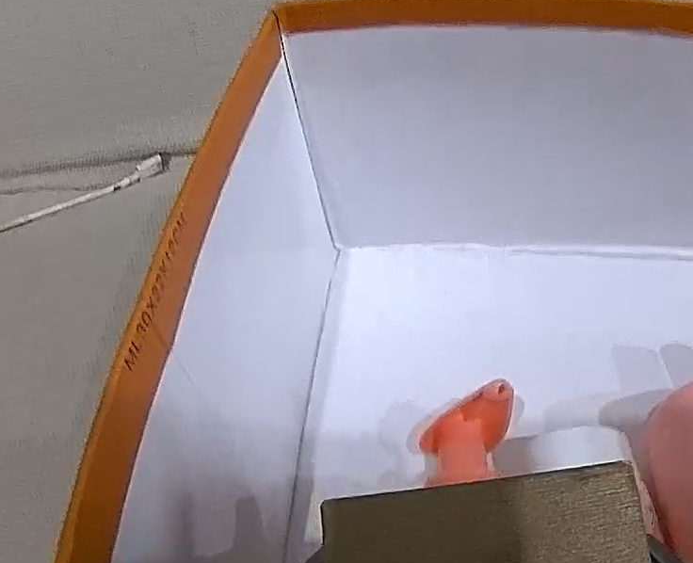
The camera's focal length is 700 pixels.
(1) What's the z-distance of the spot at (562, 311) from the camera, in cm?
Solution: 25.1cm
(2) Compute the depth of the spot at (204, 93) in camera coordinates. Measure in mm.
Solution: 389mm
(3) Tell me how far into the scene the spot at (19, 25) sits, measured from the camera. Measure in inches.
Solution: 15.1in
